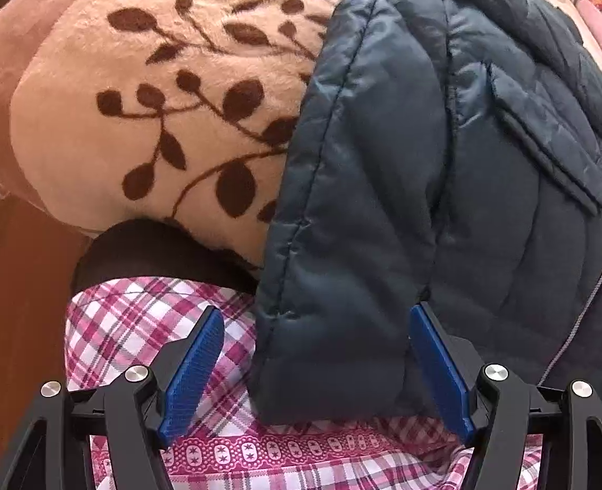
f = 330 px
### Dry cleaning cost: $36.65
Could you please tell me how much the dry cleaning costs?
The dry cleaning costs $36.65.

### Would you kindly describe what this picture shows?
A two-fingered gripper is held over a dark padded jacket lying on plaid fabric, beside a tan fleecy item with a brown leaf pattern.

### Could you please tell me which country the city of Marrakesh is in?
Morocco

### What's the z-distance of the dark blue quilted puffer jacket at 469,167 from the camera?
0.15 meters

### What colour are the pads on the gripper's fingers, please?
Blue

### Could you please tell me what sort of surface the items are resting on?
Soft blankets and fabrics

